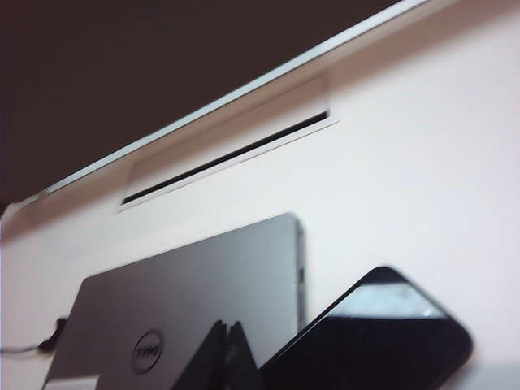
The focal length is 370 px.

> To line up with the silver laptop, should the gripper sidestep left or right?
left
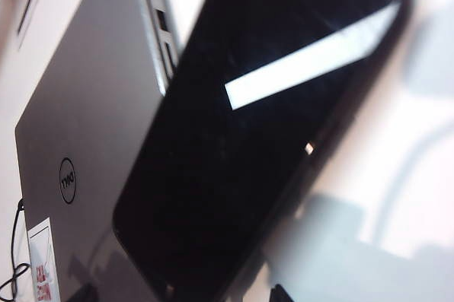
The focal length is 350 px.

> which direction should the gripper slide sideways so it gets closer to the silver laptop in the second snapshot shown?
left
